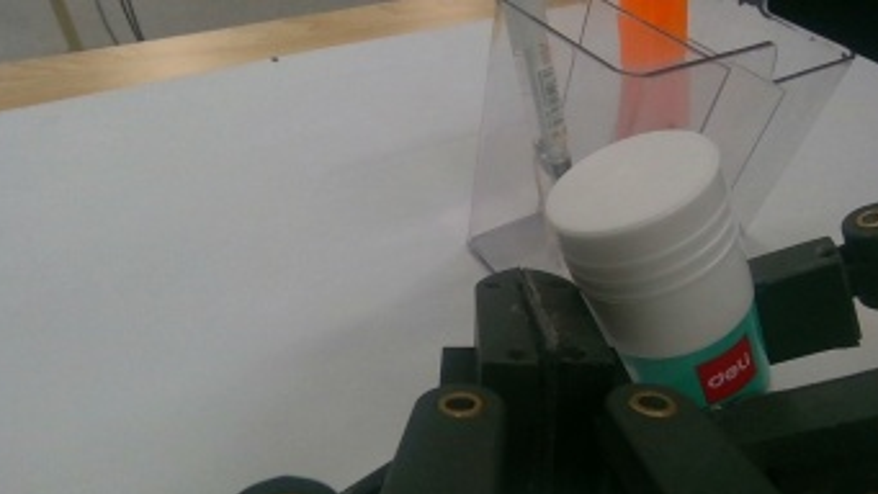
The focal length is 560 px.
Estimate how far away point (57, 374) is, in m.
0.184
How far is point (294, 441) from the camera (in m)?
0.177
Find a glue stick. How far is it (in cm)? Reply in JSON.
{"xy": [670, 263], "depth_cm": 7.8}
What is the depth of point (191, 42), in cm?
38.9
